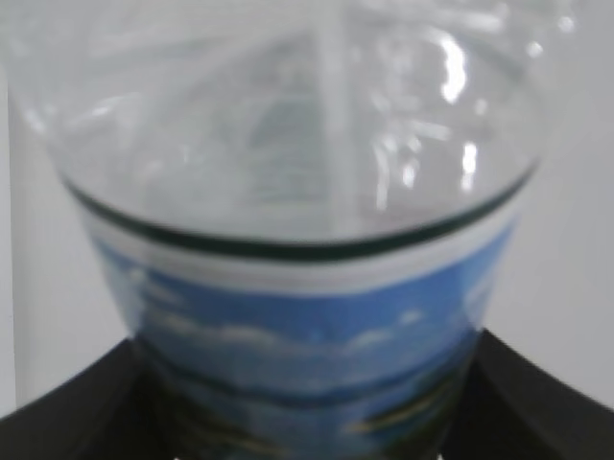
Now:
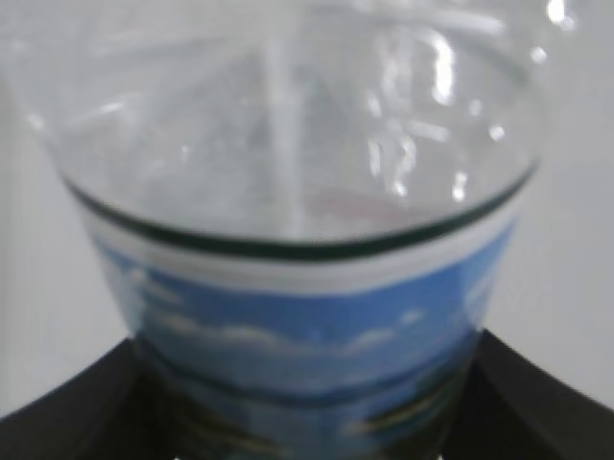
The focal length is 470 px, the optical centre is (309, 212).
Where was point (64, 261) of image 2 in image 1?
[84, 273]
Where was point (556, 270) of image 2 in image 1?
[577, 257]
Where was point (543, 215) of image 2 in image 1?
[560, 201]
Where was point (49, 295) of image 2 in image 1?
[71, 308]
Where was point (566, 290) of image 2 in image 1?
[588, 277]
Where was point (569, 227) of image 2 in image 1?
[587, 212]
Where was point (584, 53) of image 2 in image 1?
[593, 34]
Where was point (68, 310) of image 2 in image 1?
[91, 321]
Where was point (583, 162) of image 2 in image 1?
[598, 145]
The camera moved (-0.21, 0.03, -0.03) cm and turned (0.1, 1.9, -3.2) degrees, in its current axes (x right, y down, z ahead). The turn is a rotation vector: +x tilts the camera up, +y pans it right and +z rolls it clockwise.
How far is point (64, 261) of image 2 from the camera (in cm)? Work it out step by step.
Match in image 1: (84, 273)
Lens distortion: small
With the camera's turn undone = (84, 273) rotated by (-0.1, -1.9, 3.2) degrees = (61, 262)
Shift in x = 61 - 64 = -3 px, too small to triangulate
Depth by eye ≈ 38.3 cm
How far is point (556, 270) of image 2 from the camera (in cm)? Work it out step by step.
Match in image 1: (577, 257)
Lens distortion: small
With the camera's turn undone = (577, 257) rotated by (-0.1, -1.9, 3.2) degrees = (554, 271)
Shift in x = 554 - 556 = -2 px, too small to triangulate
Depth by eye ≈ 33.2 cm
